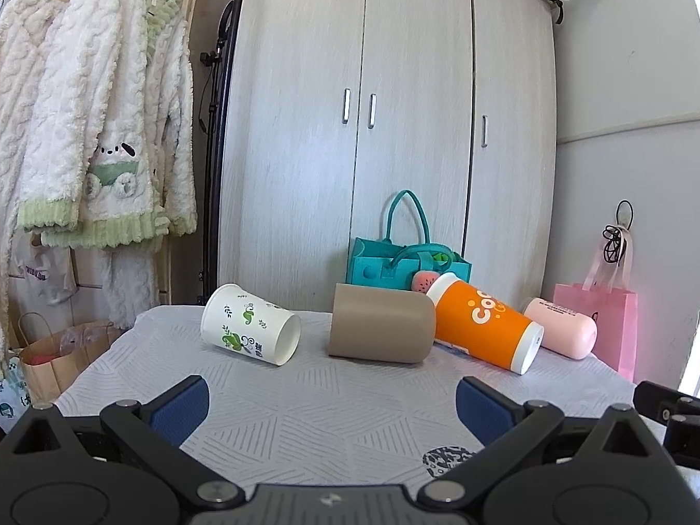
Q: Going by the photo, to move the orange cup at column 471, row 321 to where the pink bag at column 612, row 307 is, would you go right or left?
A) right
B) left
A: A
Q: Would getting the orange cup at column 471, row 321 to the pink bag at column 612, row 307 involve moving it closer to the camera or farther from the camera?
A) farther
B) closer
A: A
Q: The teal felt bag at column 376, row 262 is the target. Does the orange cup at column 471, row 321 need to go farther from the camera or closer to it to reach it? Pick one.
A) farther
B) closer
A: A
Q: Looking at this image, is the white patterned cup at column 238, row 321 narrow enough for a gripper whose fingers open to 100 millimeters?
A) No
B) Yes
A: B
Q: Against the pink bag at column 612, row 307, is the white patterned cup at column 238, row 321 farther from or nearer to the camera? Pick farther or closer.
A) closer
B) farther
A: A
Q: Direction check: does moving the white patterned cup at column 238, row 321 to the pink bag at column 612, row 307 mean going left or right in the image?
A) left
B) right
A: B
